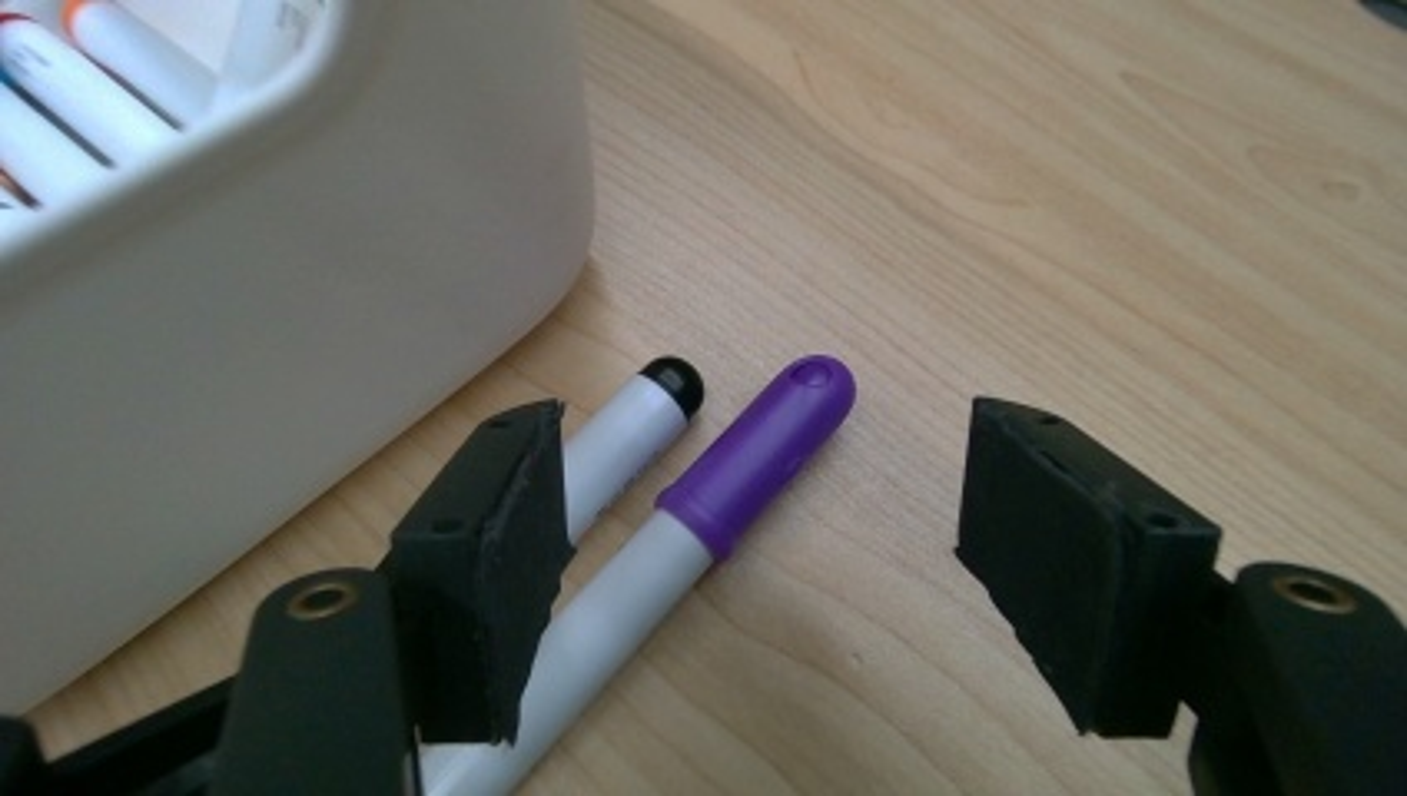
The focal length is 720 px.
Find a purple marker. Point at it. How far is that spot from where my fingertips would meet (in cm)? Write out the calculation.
Where the fingertips would meet: pixel (759, 439), depth ~ 11.2 cm
Purple marker: pixel (754, 452), depth ~ 13.8 cm
Forward = object depth - fingertip depth = 13.8 - 11.2 = 2.6 cm
Right of the fingertips ~ 0.1 cm
Down from the fingertips ~ 0.4 cm
Total distance = sqrt(forward**2 + right**2 + down**2) = sqrt(2.6**2 + 0.1**2 + 0.4**2) = 2.6 cm
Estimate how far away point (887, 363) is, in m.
0.162
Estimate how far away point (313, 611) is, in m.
0.064
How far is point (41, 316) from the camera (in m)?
0.072
